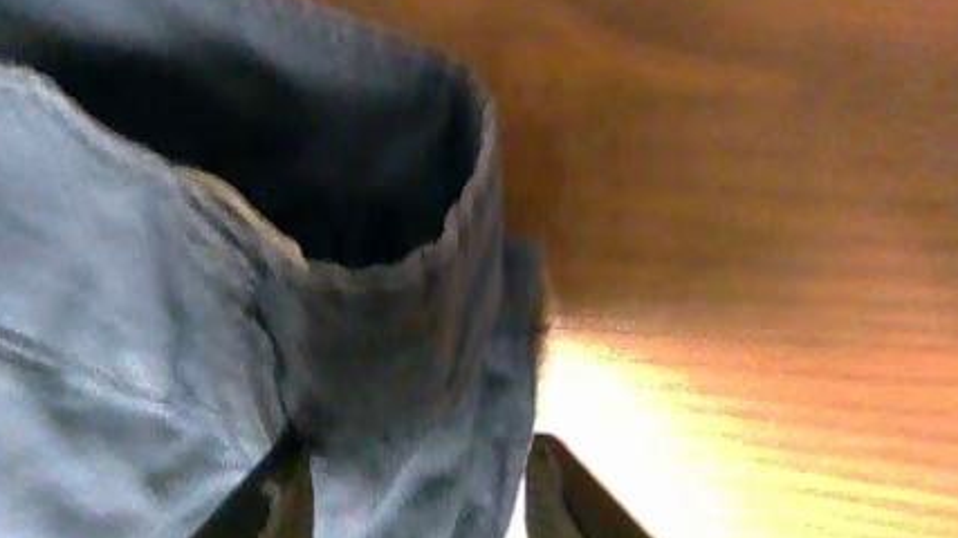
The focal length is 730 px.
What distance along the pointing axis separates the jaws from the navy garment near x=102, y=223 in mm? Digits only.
40
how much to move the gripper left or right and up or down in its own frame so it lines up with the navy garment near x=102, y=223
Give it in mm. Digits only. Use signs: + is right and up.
-53, 21
